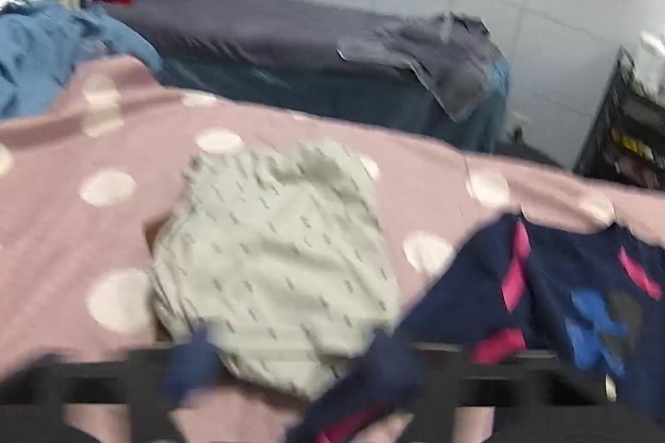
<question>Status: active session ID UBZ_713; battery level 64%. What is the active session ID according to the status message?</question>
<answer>The active session ID is UBZ_713.</answer>
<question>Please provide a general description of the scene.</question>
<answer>The image shows a slightly blurry indoor view of clothing lying on a pink cloth with white spots, including a pale patterned item and a navy garment with pink accents. Dark gripper parts with blue tips extend in from the lower edge. In the background, there are more fabrics, a pale wall and a dark rack holding various items.</answer>
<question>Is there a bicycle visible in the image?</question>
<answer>No, there is no bicycle visible in the image.</answer>
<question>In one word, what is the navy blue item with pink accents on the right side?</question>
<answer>Garment</answer>
<question>Please report the distance between the lens and the folded cream garment at (280, 256). Measure in mm. Leave out the unit.</question>
<answer>370</answer>
<question>Give me the width of the folded cream garment at (280, 256), please. Measure in mm. Leave out the unit.</question>
<answer>214</answer>
